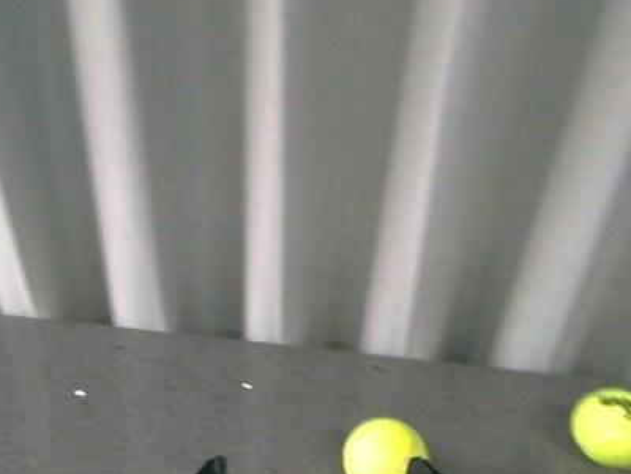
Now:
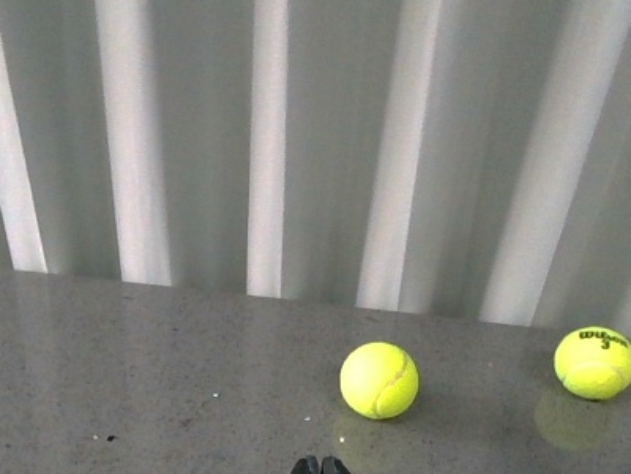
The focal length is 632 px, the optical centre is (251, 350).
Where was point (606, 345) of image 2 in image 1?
[630, 414]
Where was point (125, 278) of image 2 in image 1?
[116, 324]
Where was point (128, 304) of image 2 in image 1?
[120, 356]
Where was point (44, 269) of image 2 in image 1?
[32, 314]
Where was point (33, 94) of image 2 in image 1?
[11, 136]
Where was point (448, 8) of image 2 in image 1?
[460, 49]
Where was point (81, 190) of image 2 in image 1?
[67, 233]
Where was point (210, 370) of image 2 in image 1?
[207, 439]
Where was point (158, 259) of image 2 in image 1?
[150, 301]
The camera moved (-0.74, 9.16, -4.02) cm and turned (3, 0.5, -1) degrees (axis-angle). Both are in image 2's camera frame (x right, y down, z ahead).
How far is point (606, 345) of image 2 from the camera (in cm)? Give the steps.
Same point in image 1: (630, 414)
Lens distortion: small
Without the rotation = (630, 414) rotated by (-3, -0.5, 1) degrees = (624, 454)
Parallax in y = 454 - 345 = 109 px
Pixels from centre = 454 - 350 = 104 px
Depth = (focal length × move down - pixels from centre × move ahead) / parallax = (632 × 9.16 - 104 × (-4.02)) / 109 = (5789.12 - (-418.08)) / 109 = 6207.2 / 109 = 56.9 cm
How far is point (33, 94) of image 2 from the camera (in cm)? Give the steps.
Same point in image 1: (11, 136)
Lens distortion: small
Without the rotation = (11, 136) rotated by (-3, -0.5, 1) degrees = (12, 168)
Parallax in y = 168 - 94 = 74 px
Pixels from centre = 168 - 350 = -182 px
Depth = (focal length × move down - pixels from centre × move ahead) / parallax = (632 × 9.16 - (-182) × (-4.02)) / 74 = (5789.12 - 731.64) / 74 = 5057.48 / 74 = 68.3 cm
